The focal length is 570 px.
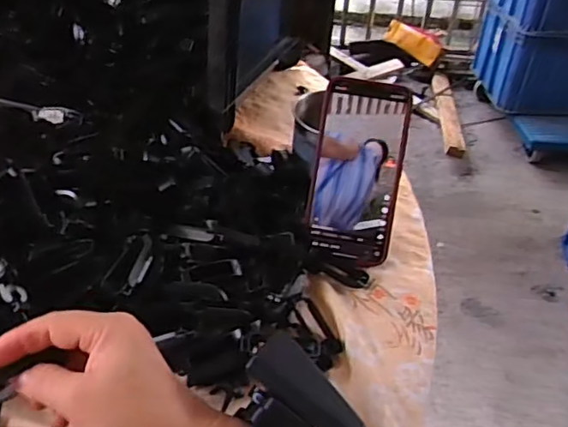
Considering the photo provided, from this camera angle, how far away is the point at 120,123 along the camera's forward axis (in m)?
0.538

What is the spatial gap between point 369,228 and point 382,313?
78mm

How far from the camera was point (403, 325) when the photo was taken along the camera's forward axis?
47.4 centimetres

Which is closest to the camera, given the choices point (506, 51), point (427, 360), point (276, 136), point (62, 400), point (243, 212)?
point (62, 400)

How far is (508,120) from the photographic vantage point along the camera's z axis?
2.306m

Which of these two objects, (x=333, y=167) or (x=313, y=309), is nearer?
(x=313, y=309)

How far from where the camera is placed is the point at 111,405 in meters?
0.298

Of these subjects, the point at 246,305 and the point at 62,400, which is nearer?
the point at 62,400

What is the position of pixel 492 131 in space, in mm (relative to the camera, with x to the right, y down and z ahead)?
(845, -332, 2311)

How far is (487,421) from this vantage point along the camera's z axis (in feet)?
4.543

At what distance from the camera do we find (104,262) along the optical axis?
42.8 cm

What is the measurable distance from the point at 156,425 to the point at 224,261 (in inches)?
7.23

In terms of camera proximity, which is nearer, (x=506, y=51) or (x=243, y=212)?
(x=243, y=212)

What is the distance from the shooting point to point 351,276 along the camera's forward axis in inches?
19.95

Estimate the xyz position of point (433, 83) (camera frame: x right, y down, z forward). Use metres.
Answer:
(0.711, -0.615, 2.690)

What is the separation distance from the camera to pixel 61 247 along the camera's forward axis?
41.8 cm

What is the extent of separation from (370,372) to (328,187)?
0.549 ft

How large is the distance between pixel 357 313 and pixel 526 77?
5.895ft

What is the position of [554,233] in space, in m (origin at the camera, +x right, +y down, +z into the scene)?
(0.884, 0.065, 1.873)

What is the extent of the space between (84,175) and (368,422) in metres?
0.286

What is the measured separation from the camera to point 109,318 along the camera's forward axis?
1.071 ft

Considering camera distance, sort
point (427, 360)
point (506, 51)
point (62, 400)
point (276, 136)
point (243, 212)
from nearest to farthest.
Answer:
point (62, 400) → point (427, 360) → point (243, 212) → point (276, 136) → point (506, 51)

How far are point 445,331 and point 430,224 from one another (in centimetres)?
44.1
